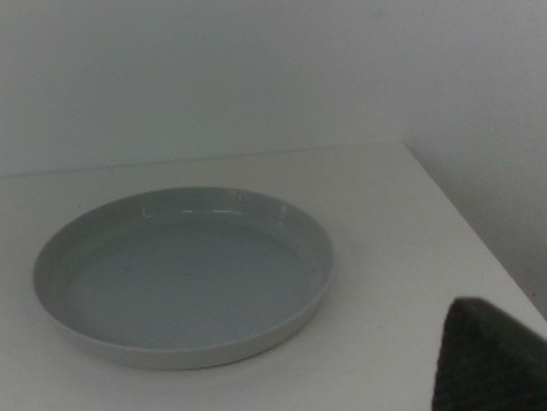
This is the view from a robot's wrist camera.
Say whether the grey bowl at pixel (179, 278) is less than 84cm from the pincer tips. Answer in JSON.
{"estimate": true}

